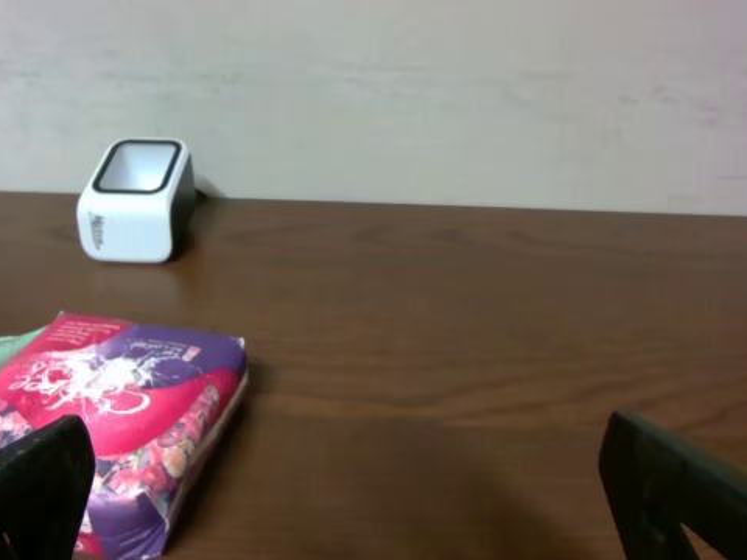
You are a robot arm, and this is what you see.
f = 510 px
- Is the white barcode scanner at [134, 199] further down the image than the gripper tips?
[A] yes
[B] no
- B
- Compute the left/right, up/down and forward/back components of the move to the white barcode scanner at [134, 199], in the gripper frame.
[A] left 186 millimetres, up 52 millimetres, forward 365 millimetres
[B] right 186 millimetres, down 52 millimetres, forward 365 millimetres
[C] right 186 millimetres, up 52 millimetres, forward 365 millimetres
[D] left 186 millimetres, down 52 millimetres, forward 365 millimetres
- D
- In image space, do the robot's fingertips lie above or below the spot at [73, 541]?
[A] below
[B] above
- B
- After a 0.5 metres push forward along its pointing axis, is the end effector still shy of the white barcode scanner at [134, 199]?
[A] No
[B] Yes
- A
